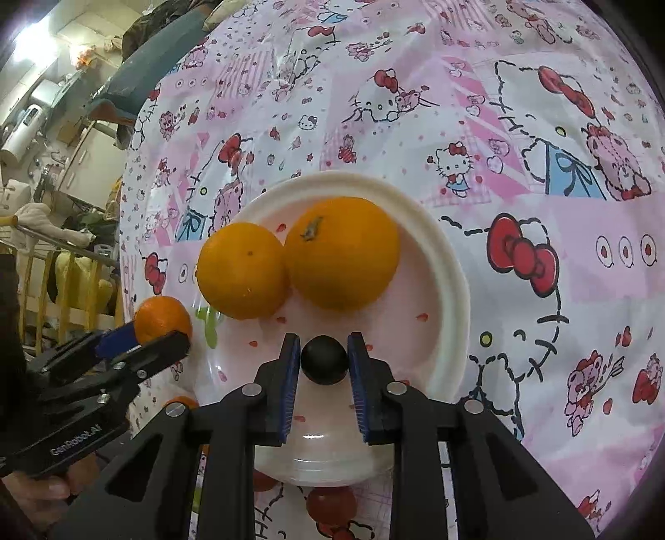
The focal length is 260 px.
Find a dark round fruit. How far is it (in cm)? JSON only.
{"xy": [324, 360], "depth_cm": 10.9}
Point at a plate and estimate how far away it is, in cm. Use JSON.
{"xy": [416, 327], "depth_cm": 12.8}
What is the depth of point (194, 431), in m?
0.061
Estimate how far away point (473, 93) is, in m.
0.131
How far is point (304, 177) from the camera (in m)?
0.168
